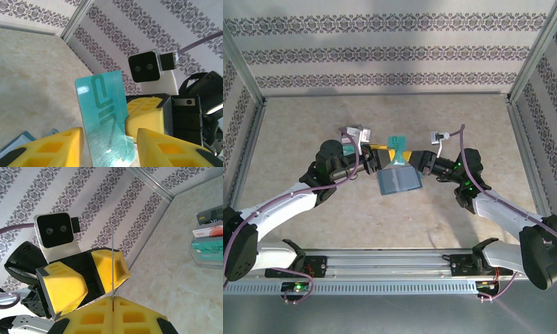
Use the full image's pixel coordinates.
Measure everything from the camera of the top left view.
- Pixel (x=150, y=114) is how far from the card at pixel (x=102, y=111)?
1) 3.4 cm
2) 11.1 cm
3) 5.0 cm
4) 7.5 cm
- 3) 5.0 cm
- What's the depth to pixel (x=77, y=111)?
1) 46.0 cm
2) 29.8 cm
- 1) 46.0 cm
- closer one? the card at pixel (x=102, y=111) / pixel (x=171, y=114)
1) the card at pixel (x=102, y=111)
2) pixel (x=171, y=114)
- 1) the card at pixel (x=102, y=111)
- I'd like the distance from the camera to pixel (x=171, y=60).
1) 26.3 cm
2) 18.2 cm
- 2) 18.2 cm
- Report the depth value at pixel (x=19, y=108).
1) 33.5 cm
2) 19.1 cm
- 1) 33.5 cm
